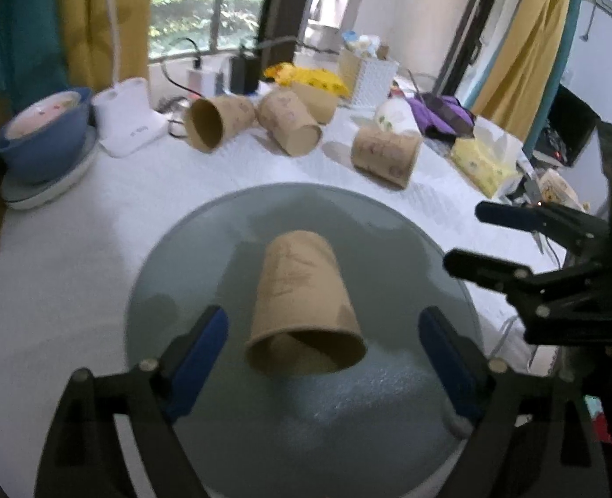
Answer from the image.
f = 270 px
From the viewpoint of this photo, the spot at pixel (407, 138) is 12 in away.
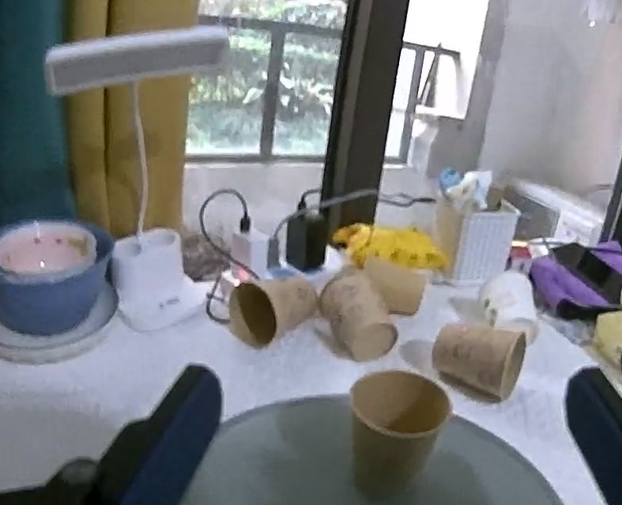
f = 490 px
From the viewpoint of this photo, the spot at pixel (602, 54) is 37 in away.
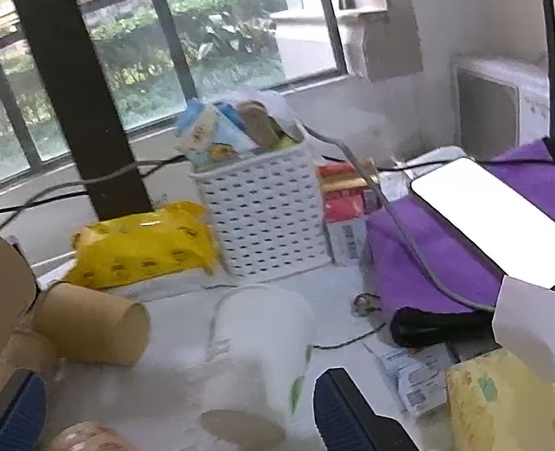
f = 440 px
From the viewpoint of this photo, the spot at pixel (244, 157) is 13 in away.
